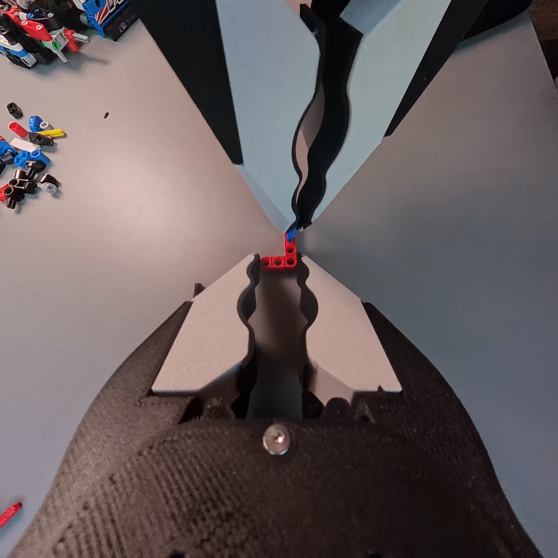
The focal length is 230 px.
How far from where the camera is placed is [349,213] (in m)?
0.165

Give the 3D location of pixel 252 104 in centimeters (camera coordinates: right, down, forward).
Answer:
(-0.8, -5.0, 6.7)

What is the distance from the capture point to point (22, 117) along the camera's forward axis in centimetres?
20.4

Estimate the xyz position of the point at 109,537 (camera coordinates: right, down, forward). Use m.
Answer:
(-0.028, 0.042, 0.038)

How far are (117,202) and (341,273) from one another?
0.563ft

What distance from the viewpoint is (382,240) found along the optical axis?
0.158 m

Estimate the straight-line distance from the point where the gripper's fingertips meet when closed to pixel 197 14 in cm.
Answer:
11.3

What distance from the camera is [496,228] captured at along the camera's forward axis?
6.17 inches

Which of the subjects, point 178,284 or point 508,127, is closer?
point 178,284

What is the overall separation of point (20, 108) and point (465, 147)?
37.4 centimetres

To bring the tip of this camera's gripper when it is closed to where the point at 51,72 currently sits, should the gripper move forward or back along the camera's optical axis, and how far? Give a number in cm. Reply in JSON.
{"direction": "forward", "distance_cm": 6.6}

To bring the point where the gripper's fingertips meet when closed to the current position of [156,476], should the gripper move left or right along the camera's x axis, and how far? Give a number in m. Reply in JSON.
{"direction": "left", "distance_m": 0.023}

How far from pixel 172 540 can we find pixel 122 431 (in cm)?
2.7

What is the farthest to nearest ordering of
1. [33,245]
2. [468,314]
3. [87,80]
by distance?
[87,80] → [33,245] → [468,314]

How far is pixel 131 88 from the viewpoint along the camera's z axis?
0.685ft

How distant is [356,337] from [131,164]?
209mm

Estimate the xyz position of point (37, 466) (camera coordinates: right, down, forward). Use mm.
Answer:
(-132, 102, 128)

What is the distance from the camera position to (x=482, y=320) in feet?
0.461

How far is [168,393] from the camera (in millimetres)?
63

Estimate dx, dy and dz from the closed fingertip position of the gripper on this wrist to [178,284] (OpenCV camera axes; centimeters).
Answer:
(-6.7, 1.8, 0.3)

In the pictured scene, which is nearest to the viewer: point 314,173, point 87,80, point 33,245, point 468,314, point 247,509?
point 247,509

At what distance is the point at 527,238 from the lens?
6.05 inches

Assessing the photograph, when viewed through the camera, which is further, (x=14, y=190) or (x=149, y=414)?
(x=14, y=190)

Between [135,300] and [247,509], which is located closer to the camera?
[247,509]

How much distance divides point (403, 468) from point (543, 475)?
0.470 feet

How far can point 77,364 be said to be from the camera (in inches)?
5.61

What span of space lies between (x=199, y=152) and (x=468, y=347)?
229 millimetres
